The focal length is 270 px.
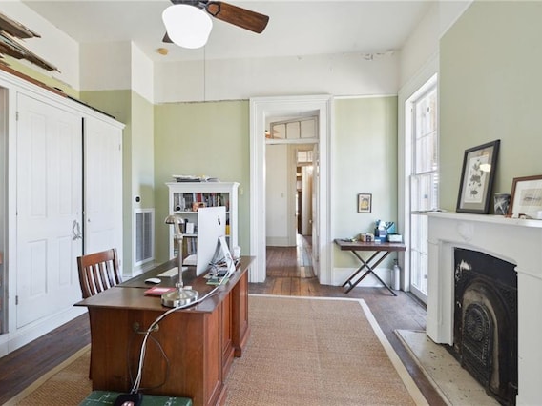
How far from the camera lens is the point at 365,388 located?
1.89 m

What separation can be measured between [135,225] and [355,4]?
406 centimetres

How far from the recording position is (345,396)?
5.91 ft

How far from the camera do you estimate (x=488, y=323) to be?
6.23 ft

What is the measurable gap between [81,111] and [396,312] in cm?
437

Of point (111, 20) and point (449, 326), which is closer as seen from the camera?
point (449, 326)

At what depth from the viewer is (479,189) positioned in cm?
208

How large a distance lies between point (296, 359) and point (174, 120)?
3920 millimetres

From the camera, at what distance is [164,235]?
4.41 metres

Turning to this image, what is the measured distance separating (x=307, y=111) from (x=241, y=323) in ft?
11.0

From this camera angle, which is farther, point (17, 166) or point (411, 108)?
point (411, 108)

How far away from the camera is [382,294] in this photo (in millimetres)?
3800

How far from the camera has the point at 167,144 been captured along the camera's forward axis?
4425mm

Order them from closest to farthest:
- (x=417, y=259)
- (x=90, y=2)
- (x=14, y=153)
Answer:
(x=14, y=153) → (x=90, y=2) → (x=417, y=259)

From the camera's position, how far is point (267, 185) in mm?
7511

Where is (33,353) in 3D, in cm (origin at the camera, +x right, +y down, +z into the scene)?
(-205, 130, 225)

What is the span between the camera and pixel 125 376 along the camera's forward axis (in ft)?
4.92

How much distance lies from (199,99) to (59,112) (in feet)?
6.75

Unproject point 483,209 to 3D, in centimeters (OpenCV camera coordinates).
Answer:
(157, 5, 200)

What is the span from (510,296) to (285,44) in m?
3.85

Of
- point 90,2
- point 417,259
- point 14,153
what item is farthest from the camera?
point 417,259

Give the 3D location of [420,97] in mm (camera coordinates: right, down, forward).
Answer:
(1981, -1400, 3570)

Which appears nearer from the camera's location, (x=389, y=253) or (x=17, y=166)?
(x=17, y=166)
